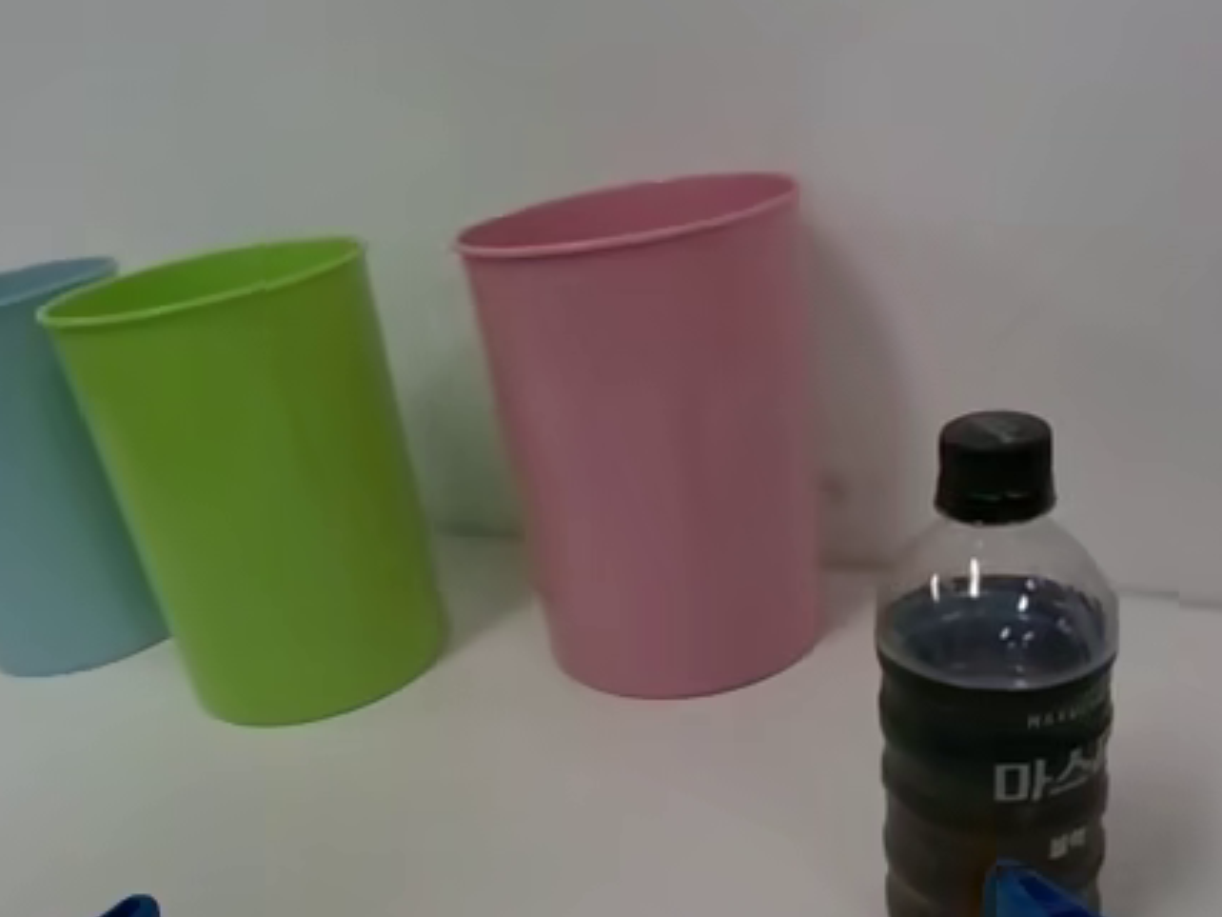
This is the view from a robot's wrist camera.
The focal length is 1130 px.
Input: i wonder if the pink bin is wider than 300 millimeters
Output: no
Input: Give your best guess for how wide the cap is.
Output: 29 millimeters
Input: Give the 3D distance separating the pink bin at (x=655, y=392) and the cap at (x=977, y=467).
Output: 205 millimeters
